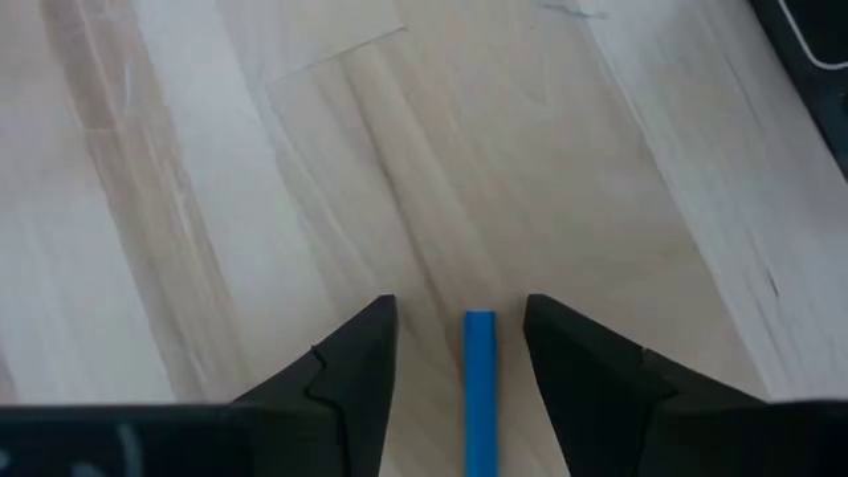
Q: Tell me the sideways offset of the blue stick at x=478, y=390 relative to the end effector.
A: 0.1 inches right
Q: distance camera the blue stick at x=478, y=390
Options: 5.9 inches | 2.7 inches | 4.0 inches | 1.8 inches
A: 4.0 inches
